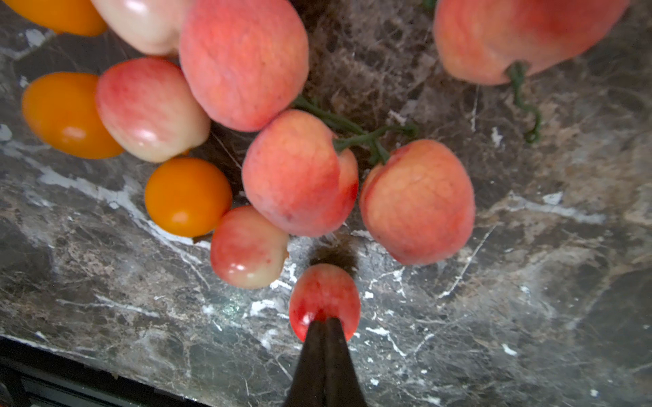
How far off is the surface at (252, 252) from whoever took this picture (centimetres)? 9.1 centimetres
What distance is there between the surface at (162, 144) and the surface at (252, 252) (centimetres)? 4.9 centimetres
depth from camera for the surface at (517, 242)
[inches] 4.2 inches
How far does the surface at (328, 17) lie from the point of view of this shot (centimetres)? 8.7 centimetres
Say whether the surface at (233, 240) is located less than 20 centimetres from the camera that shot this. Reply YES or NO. YES
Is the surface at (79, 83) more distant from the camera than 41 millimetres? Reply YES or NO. YES
